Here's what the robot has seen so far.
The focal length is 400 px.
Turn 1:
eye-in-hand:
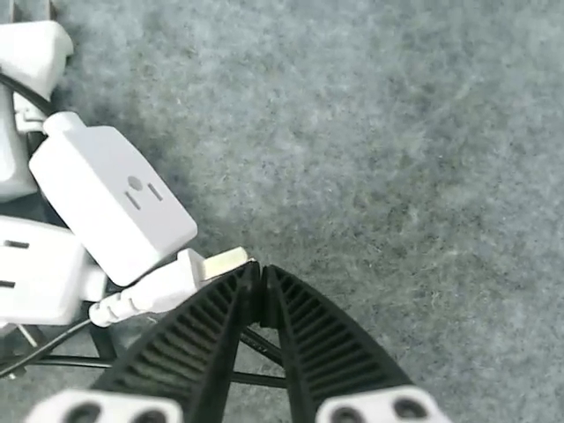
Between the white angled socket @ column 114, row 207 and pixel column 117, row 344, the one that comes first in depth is the white angled socket @ column 114, row 207.
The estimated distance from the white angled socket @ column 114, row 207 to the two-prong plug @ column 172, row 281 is 1.1 inches.
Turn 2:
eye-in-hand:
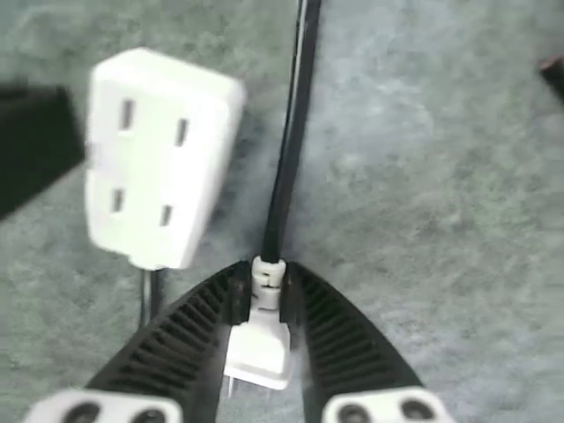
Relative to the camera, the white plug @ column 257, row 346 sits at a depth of 5.0 inches.
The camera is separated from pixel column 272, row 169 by 4.4 inches.
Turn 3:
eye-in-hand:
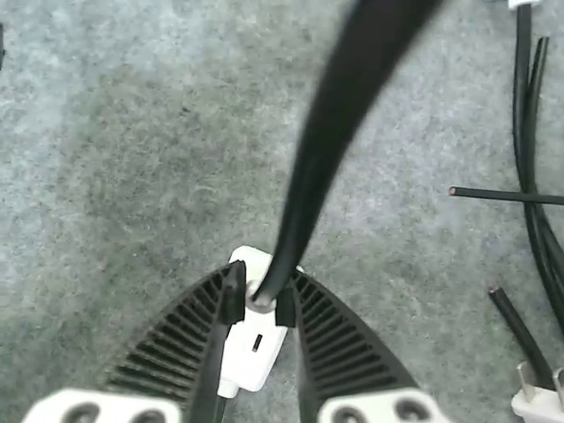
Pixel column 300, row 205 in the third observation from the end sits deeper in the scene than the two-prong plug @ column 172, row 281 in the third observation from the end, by 1.4 inches.
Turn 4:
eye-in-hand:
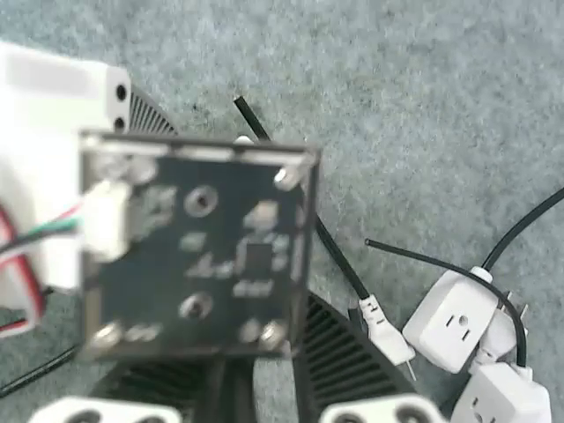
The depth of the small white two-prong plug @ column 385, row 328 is 8.7 inches.
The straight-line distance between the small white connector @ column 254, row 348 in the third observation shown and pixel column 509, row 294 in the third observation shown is 4.1 inches.
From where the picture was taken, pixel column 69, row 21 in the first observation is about 5.9 inches away.
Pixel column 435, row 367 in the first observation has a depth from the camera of 6.1 inches.
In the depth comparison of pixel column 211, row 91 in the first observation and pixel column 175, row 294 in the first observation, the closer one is pixel column 175, row 294 in the first observation.
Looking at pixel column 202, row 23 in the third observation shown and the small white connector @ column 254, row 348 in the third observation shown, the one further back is pixel column 202, row 23 in the third observation shown.
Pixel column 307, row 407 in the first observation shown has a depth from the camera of 3.0 inches.
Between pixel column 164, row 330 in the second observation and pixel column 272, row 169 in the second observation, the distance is 2.0 inches.
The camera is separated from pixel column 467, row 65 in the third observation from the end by 4.0 inches.
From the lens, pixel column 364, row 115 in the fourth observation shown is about 9.0 inches away.
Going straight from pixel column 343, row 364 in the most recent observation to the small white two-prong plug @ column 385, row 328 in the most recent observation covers 5.6 inches.
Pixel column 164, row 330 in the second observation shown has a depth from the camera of 3.7 inches.
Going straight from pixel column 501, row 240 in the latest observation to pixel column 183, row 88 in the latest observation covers 8.0 inches.
